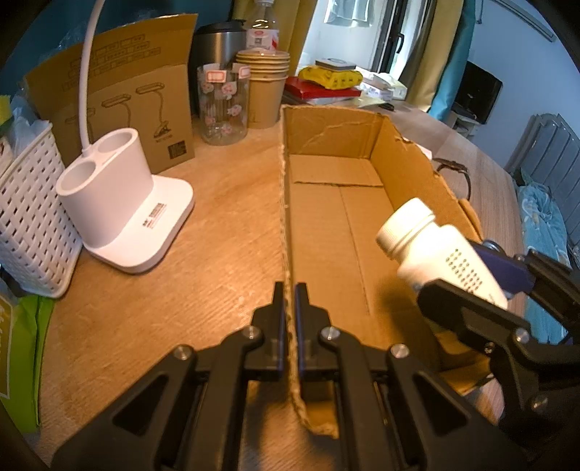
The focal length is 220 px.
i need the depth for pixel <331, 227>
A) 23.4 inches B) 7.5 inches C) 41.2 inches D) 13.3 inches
B)
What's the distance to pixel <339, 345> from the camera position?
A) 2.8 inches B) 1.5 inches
A)
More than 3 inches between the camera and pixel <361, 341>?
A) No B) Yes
B)
